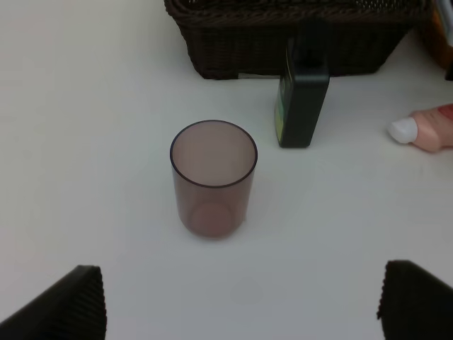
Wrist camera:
Against the purple-brown cup, is the dark green bottle positioned right or left in this shot?
Answer: right
In this photo, which way must the dark green bottle travel vertically to reach the purple-brown cup: up or down?
Answer: down
Is it true that advancing the gripper 10cm would make its fingertips undershoot the purple-brown cup?
Answer: yes
